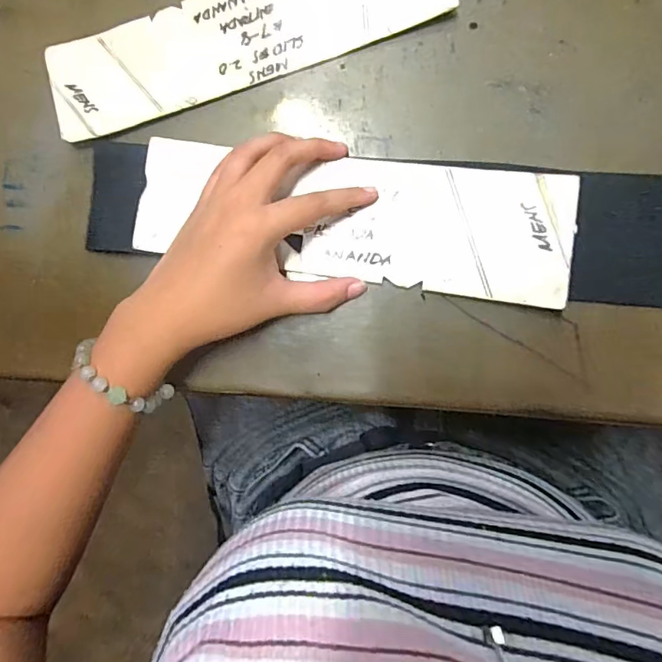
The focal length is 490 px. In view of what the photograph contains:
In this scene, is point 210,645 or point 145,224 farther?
point 145,224

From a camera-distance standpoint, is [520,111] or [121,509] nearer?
[520,111]

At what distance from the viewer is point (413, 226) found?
0.993ft

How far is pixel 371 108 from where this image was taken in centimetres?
30.2

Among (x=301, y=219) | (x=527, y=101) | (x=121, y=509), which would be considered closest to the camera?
(x=301, y=219)

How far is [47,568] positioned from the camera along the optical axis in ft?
0.927

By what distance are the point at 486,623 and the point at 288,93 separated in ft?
0.958

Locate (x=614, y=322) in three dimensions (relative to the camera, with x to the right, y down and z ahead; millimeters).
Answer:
(161, -10, 308)

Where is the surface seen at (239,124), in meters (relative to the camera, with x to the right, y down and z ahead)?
(-0.062, -0.139, 0.302)

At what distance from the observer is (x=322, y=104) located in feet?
0.994

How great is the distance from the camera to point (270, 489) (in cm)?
45.2

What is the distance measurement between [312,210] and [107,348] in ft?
0.455

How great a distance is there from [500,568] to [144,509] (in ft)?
3.558

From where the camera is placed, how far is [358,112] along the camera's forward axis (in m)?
0.302

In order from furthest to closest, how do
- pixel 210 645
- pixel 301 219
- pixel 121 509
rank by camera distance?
pixel 121 509 → pixel 301 219 → pixel 210 645

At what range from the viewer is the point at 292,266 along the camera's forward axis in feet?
1.011

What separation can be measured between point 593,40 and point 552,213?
0.115 m

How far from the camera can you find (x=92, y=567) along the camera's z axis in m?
1.087

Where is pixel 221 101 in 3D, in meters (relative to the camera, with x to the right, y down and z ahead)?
(-0.074, -0.157, 0.303)

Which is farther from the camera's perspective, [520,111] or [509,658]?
[520,111]

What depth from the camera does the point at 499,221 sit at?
0.968 ft

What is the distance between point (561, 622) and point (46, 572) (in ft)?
0.834

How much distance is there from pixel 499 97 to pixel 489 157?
3.9 centimetres
